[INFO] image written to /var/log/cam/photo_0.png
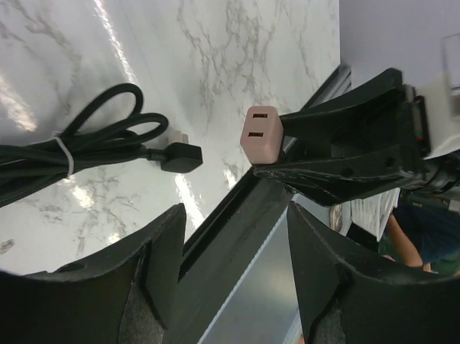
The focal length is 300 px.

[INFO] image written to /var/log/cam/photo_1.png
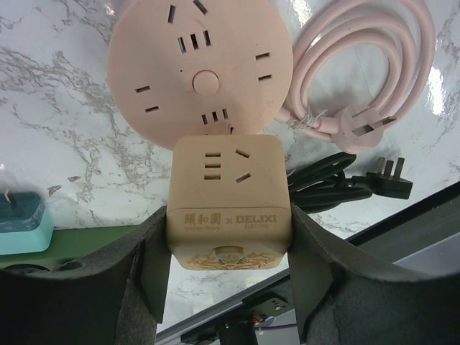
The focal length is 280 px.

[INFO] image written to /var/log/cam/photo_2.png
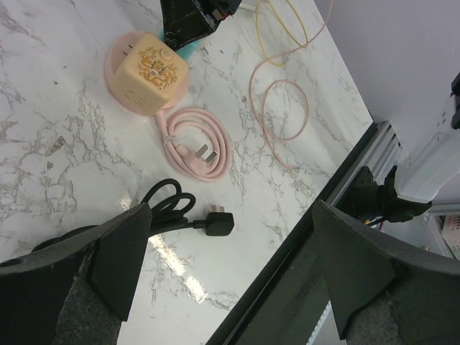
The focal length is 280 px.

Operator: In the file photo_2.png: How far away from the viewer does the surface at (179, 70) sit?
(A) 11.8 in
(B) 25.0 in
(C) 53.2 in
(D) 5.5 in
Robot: A
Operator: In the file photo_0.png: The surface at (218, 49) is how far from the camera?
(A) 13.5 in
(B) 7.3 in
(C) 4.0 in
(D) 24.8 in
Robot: A
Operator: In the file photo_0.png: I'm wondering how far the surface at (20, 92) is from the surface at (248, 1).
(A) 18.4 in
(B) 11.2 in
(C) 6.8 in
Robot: B
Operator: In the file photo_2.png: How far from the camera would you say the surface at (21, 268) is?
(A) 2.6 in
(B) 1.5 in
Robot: A
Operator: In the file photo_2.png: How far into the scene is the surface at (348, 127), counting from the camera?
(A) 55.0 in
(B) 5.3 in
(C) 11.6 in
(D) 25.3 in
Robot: D
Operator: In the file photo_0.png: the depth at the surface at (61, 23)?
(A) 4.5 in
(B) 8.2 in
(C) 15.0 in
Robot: B
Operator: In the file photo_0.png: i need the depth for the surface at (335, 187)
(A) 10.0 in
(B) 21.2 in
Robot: A
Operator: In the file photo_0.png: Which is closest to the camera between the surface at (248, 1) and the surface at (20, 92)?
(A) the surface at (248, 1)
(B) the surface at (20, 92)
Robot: B
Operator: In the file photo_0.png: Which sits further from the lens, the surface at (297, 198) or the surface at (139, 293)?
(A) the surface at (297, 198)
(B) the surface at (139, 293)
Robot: A
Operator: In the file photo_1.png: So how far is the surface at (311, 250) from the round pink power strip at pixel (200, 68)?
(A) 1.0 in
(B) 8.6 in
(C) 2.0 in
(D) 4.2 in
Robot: D
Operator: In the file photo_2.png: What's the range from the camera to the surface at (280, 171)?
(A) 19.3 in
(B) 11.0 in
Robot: A
